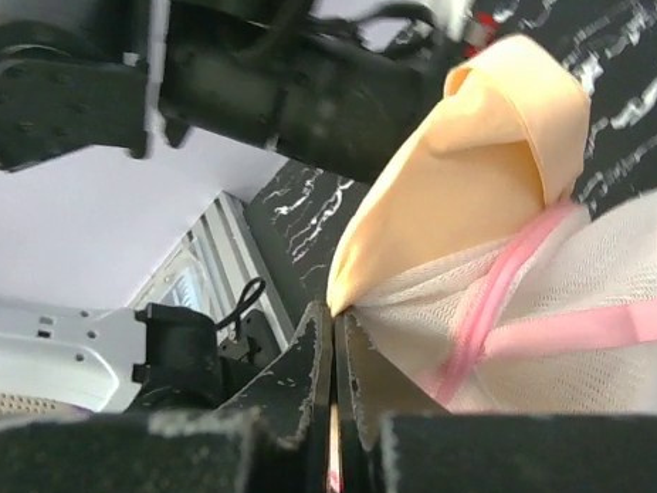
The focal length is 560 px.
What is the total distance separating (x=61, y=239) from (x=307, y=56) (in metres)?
0.561

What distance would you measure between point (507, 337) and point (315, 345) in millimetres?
64

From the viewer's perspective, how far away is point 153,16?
0.203 metres

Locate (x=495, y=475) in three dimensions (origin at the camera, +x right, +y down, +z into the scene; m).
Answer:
(0.009, 0.013, 0.031)

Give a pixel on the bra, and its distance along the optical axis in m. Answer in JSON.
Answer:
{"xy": [476, 168], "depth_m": 0.152}

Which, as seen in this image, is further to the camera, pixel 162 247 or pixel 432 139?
pixel 162 247

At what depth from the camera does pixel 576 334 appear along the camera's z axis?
15.8cm

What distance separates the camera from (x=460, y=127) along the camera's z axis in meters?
0.146

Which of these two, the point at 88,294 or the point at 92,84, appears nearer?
the point at 92,84

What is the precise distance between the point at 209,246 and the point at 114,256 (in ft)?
0.455

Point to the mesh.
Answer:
(589, 282)

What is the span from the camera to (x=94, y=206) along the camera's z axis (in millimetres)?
672

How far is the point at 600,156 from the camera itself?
1.247 ft

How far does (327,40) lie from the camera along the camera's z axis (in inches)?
9.09

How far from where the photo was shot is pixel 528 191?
0.159 meters

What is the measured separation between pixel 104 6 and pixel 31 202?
0.502 m

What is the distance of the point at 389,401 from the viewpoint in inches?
3.28

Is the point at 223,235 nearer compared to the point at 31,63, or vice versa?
the point at 31,63

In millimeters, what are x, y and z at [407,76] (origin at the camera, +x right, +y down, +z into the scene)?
(34, -72, 234)
